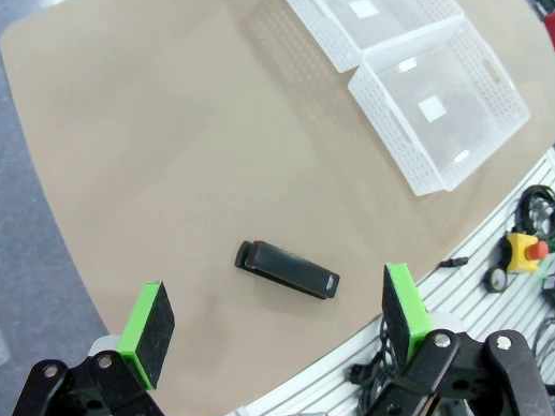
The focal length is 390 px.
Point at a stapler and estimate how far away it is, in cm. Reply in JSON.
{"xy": [286, 270], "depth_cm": 41.2}
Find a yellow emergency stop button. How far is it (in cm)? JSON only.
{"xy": [527, 251], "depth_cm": 62.4}
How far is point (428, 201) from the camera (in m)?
0.527
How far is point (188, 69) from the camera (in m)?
0.511
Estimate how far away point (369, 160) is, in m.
0.526
